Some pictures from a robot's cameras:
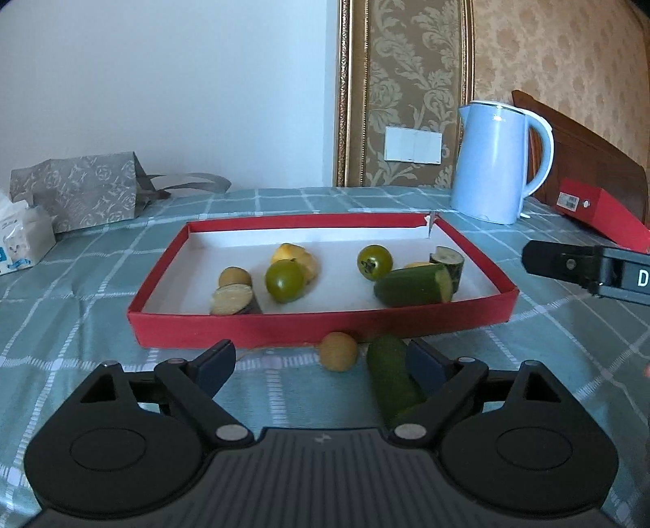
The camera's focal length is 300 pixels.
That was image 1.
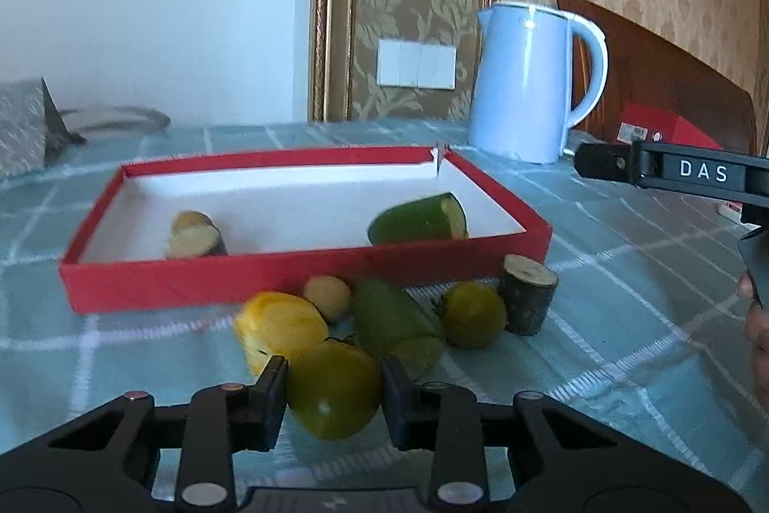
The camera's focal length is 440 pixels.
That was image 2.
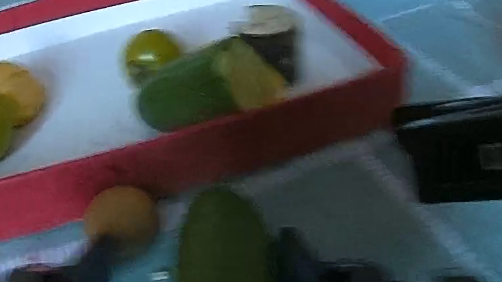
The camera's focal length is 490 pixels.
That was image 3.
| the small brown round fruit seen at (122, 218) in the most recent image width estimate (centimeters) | 3 |
